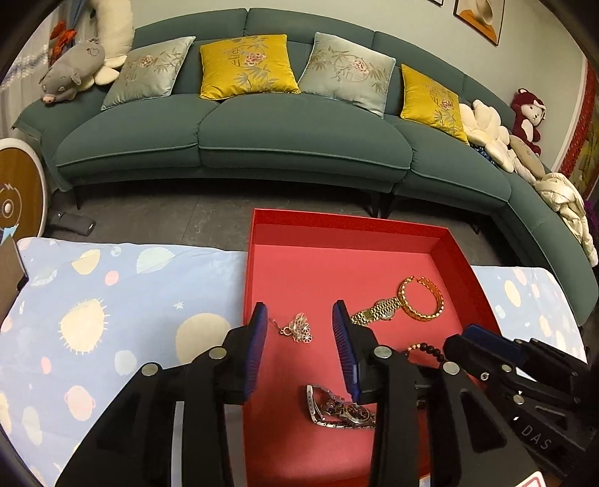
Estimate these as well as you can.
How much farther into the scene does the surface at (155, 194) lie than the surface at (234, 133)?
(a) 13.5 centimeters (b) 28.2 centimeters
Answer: (b) 28.2 centimeters
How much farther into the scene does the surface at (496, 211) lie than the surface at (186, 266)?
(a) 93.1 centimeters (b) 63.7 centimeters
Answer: (b) 63.7 centimeters
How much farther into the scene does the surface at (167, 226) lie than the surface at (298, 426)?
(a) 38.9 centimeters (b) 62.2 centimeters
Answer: (b) 62.2 centimeters
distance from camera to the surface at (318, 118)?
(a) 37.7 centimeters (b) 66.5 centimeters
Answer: (b) 66.5 centimeters
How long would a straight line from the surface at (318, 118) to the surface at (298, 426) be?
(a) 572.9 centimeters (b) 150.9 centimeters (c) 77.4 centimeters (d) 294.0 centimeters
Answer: (c) 77.4 centimeters
